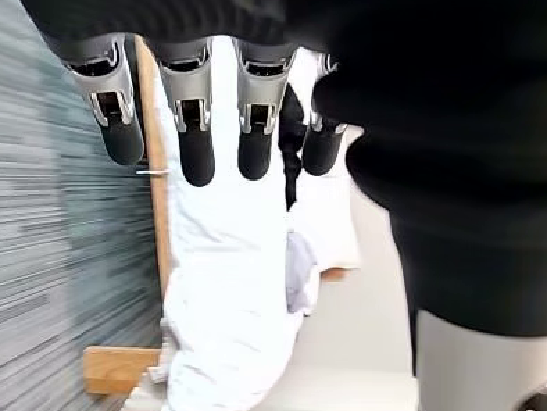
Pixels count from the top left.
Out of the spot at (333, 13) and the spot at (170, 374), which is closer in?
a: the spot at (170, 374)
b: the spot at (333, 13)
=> b: the spot at (333, 13)
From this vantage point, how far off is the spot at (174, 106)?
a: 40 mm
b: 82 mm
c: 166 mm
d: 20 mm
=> c: 166 mm
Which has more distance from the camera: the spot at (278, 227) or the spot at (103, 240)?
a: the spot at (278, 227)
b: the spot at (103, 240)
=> b: the spot at (103, 240)
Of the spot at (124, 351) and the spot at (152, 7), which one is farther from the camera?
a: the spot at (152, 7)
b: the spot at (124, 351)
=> b: the spot at (124, 351)
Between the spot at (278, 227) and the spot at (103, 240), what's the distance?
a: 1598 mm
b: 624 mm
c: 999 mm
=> b: 624 mm
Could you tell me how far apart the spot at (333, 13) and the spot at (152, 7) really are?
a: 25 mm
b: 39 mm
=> b: 39 mm
